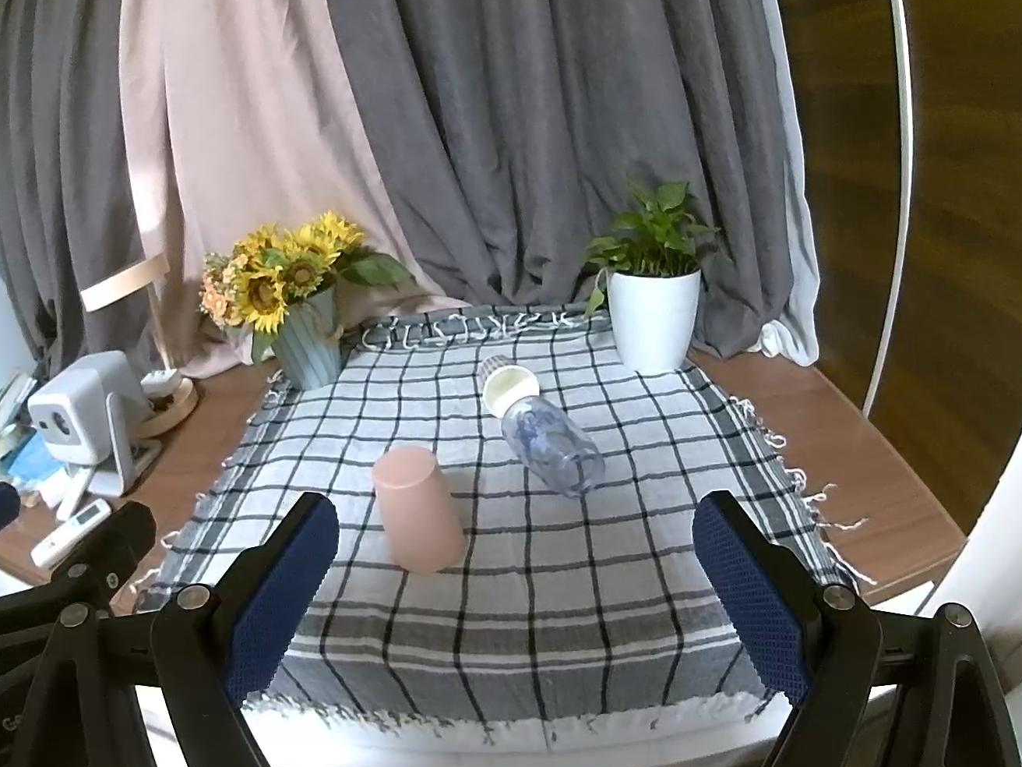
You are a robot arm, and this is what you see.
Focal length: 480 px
Which direction, right or left, would a robot push the white plant pot located at <653, 312> to get it to the pink cup located at <414, 498>?
Options: left | right
Answer:
left
Would you say the white plant pot located at <653, 312> is closer to the viewer than the pink cup located at <414, 498>, or farther from the viewer?
Options: closer | farther
Answer:
farther
Is the gripper opening of 6.3 in wide enough to fit around the white plant pot located at <653, 312>?
Options: No | Yes
Answer:
Yes
The checked cloth located at <575, 607> is the goal; which way does the white plant pot located at <653, 312> move relative to the camera: farther or closer?
Options: closer | farther
Answer:
closer
in the photo, does the white plant pot located at <653, 312> have to go down or up to get to the checked cloth located at <575, 607>?
Options: down | up
Answer:
down
to bring the green plant located at <657, 242> to the checked cloth located at <575, 607>, closer to camera or farther from camera?
Options: farther | closer
Answer:
closer
which way does the pink cup located at <414, 498> need to move to get to the green plant located at <657, 242>? left or right?
Options: left | right
Answer:
right
